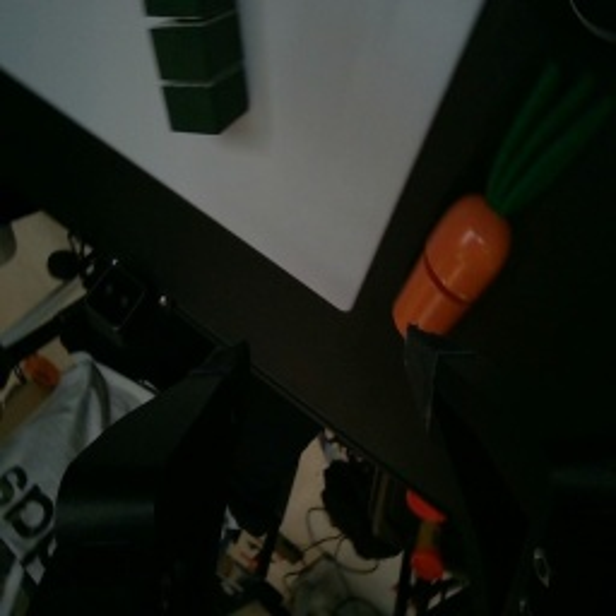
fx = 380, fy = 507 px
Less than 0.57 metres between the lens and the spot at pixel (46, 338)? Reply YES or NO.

NO

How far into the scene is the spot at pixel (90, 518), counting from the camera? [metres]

approx. 0.070 metres

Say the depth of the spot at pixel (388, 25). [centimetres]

approx. 17.8 centimetres

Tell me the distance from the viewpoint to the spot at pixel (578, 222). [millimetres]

approx. 185 millimetres

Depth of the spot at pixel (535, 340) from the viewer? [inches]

approx. 8.6 inches

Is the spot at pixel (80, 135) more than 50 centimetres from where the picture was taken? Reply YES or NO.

NO

